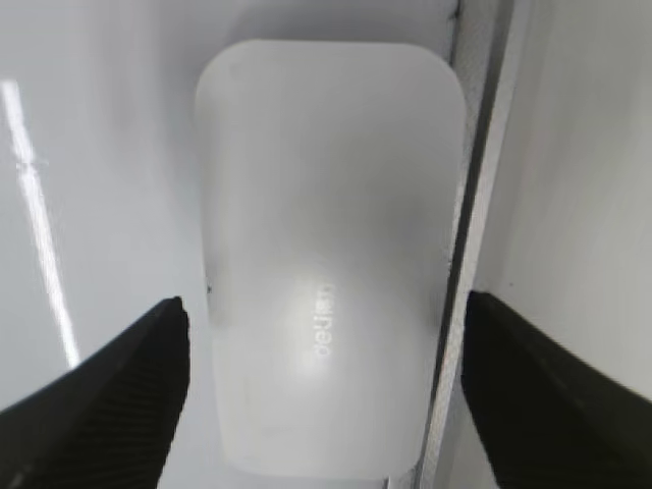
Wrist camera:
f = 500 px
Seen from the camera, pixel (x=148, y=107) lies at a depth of 14.9 centimetres.
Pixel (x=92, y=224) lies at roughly 16.6 centimetres from the camera.
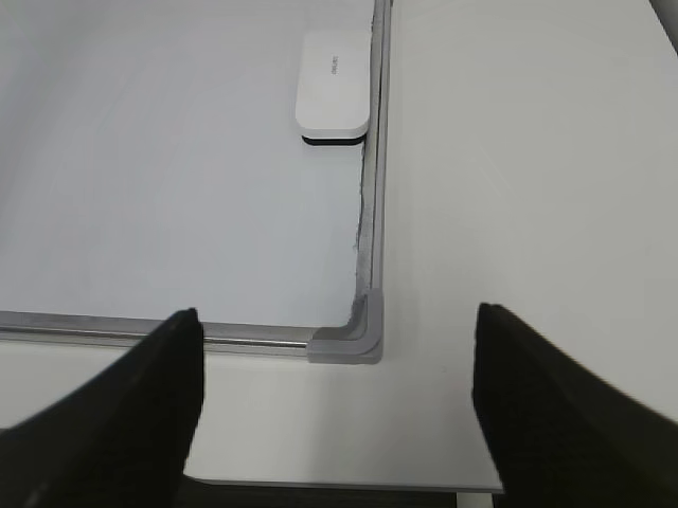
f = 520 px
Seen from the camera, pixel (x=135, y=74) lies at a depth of 49.6 centimetres.
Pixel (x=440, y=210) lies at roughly 39.1 centimetres from the camera.
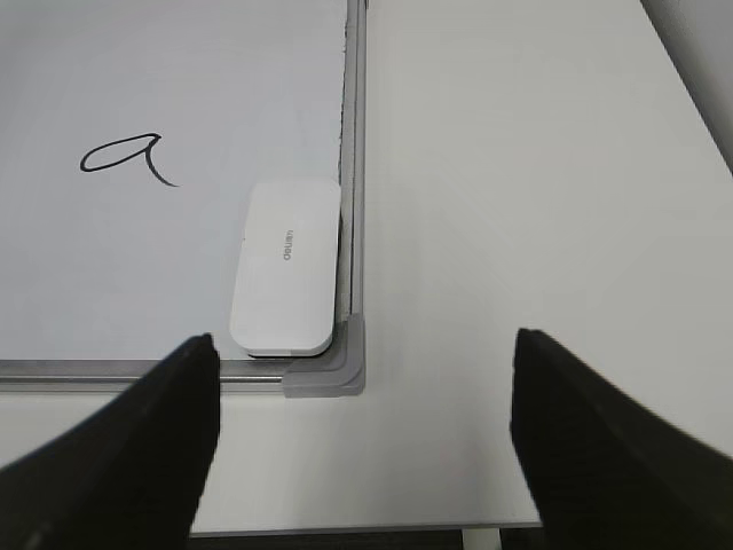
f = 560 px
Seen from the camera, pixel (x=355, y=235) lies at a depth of 38.4 centimetres.
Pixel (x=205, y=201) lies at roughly 40.8 centimetres from the camera.
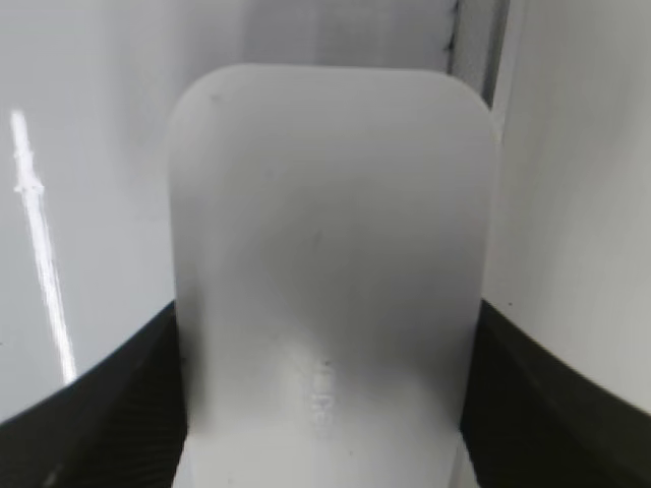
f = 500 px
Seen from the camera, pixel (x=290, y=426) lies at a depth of 10.9 centimetres.
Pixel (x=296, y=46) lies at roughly 14.5 centimetres from the camera.
